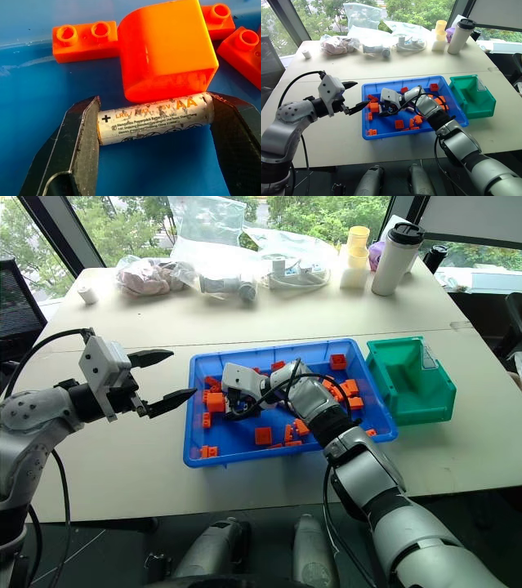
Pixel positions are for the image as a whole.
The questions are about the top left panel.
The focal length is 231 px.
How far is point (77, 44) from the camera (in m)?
0.11
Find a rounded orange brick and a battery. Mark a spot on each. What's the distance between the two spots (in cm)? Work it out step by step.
Rounded orange brick: at (168, 53), depth: about 8.0 cm
Battery: at (155, 118), depth: about 9.0 cm
Gap across the image: about 2.4 cm
Depth gap = 9.0 - 8.0 = 1.0 cm
Straight-line distance = sqrt(gap across the image^2 + depth gap^2) = sqrt(2.4^2 + 1.0^2) = 2.6 cm
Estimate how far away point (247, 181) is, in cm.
6.6
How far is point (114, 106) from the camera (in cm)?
10.5
